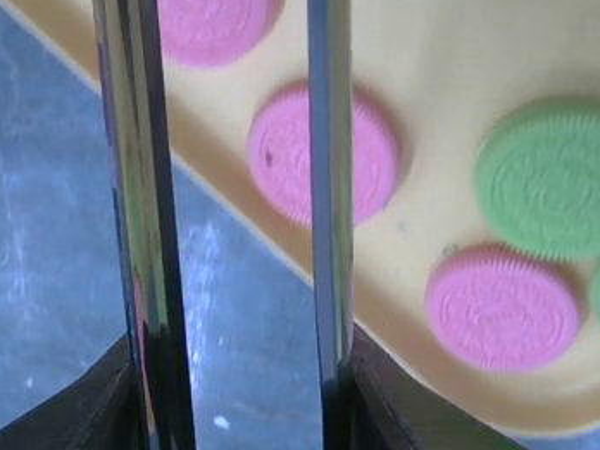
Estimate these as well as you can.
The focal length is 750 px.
If a spotlight crossed the photo starting at the left edge, would it light the pink donut @ (499, 299) before or after lighting the centre?
A. after
B. before
Answer: A
To set a sponge in the same half of the image as the pink donut @ (499, 299), should the robot put it in the right or left half?
A. right
B. left
Answer: A
